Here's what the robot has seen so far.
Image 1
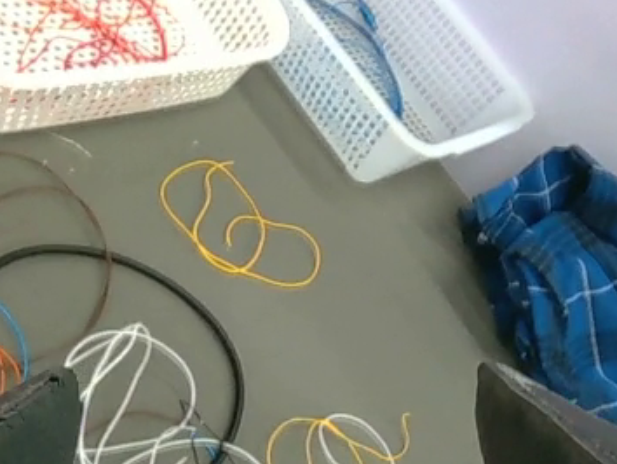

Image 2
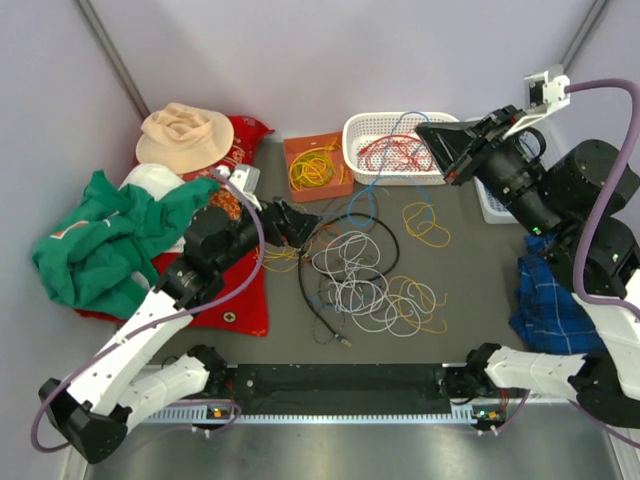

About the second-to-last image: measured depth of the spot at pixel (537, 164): 72.7 cm
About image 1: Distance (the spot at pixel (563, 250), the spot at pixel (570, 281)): 3.3 cm
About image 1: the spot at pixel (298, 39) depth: 69.8 cm
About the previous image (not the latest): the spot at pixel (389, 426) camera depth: 57.0 cm
